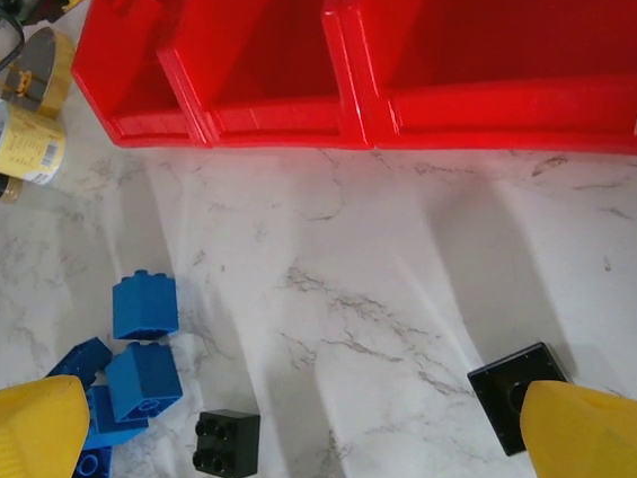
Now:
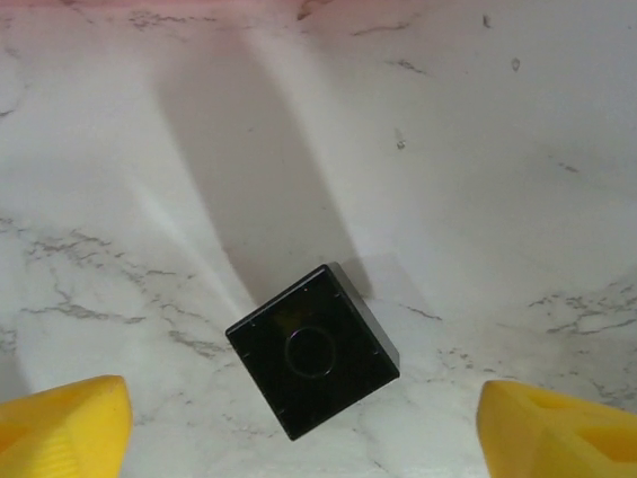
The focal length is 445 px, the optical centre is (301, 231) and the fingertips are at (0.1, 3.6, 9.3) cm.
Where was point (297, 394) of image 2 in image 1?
[514, 425]
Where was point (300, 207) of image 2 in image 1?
[524, 302]
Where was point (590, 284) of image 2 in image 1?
out of view
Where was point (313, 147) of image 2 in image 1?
[538, 262]
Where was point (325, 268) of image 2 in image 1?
[541, 345]
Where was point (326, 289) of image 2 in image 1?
[541, 359]
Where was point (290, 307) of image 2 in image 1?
[514, 366]
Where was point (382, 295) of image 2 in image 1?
[585, 375]
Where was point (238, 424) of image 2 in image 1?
[461, 447]
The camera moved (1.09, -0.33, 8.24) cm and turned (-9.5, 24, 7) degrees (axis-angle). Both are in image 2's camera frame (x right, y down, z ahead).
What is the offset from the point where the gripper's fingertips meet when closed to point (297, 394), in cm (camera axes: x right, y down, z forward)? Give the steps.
Same point in image 1: (514, 425)
Lens distortion: small
Corrected for the turn = (514, 425) rotated by (9.5, -24, -7) degrees = (323, 315)
Parallax in y = 315 − 394 = -79 px
Pixels from centre = 315 − 231 = 84 px
Depth = (focal length × move down − pixels from centre × move ahead) ÷ parallax = (445 × (-0.33) − 84 × 8.24) ÷ (-79) = (-146.85 − 692.16) ÷ (-79) = -839.01 ÷ (-79) = 10.6 cm
Right of the camera = (x − centre x) × depth ÷ focal length = (297 − 301) × 10.6 ÷ 445 = -0.1 cm
Down from the camera = (y − centre y) × depth ÷ focal length = (394 − 231) × 10.6 ÷ 445 = 3.9 cm
From the fingertips = (right, down, depth) − fingertips = (-0.1, 3.9, 10.6) − (0.1, 3.6, 9.3) = (-0.2, 0.3, 1.3) cm
Between the fingers? maybe
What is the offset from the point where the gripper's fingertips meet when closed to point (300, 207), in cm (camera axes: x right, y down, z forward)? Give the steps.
Same point in image 1: (524, 302)
Lens distortion: small
Corrected for the turn = (524, 302) rotated by (9.5, -24, -7) degrees = (322, 209)
Parallax in x = 322 − 300 = 22 px
Pixels from centre = 322 − 301 = 21 px
Depth = (focal length × move right − pixels from centre × move ahead) ÷ parallax = (445 × 1.09 − 21 × 8.24) ÷ 22 = (485.05 − 173.04) ÷ 22 = 312.01 ÷ 22 = 14.2 cm
Right of the camera = (x − centre x) × depth ÷ focal length = (300 − 301) × 14.2 ÷ 445 = 0.0 cm
Down from the camera = (y − centre y) × depth ÷ focal length = (207 − 231) × 14.2 ÷ 445 = -0.8 cm
From the fingertips = (right, down, depth) − fingertips = (0.0, -0.8, 14.2) − (0.1, 3.6, 9.3) = (-0.1, -4.4, 4.9) cm
Between the fingers? no
